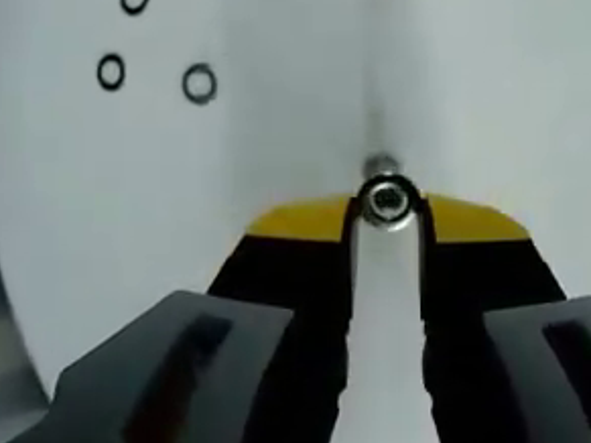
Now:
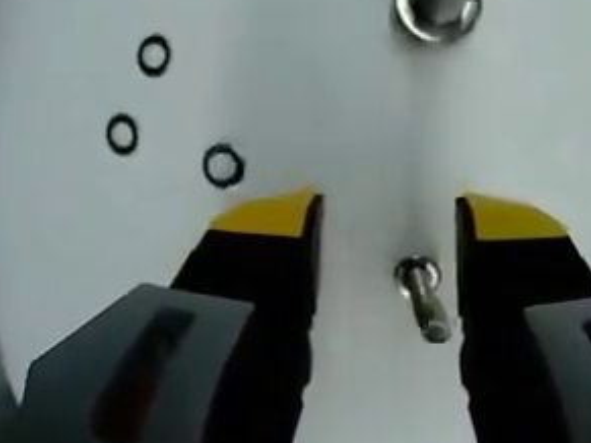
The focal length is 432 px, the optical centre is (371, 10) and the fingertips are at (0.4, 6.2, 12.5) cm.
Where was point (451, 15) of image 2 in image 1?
out of view
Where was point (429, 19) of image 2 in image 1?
out of view
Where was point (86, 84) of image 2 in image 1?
[75, 33]
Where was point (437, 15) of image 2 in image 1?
out of view
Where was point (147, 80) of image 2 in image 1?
[129, 19]
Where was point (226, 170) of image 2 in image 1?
[203, 87]
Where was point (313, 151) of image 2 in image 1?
[283, 64]
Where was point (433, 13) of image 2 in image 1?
out of view
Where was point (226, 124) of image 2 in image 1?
[202, 47]
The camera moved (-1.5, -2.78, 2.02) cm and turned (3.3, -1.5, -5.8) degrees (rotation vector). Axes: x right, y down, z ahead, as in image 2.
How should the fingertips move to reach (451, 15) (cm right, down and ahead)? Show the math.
In image 1: out of view, so can't triangulate
Depth ≈ 16.0 cm
Right of the camera = (x − centre x) × depth ÷ focal length = (451 − 371) × 16.0 ÷ 432 = 3.0 cm
Down from the camera = (y − centre y) × depth ÷ focal length = (15 − 10) × 16.0 ÷ 432 = 0.2 cm
From the fingertips = (right, down, depth) − fingertips = (3.0, 0.2, 16.0) − (0.4, 6.2, 12.5) = (2.6, -6.0, 3.5) cm
Would closing now pinch that exact spot? no
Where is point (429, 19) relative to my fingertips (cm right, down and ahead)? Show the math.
In image 1: out of view, so can't triangulate
Depth ≈ 16.7 cm
Right of the camera = (x − centre x) × depth ÷ focal length = (429 − 371) × 16.7 ÷ 432 = 2.2 cm
Down from the camera = (y − centre y) × depth ÷ focal length = (19 − 10) × 16.7 ÷ 432 = 0.3 cm
From the fingertips = (right, down, depth) − fingertips = (2.2, 0.3, 16.7) − (0.4, 6.2, 12.5) = (1.8, -5.9, 4.2) cm
Would closing now pinch that exact spot? no
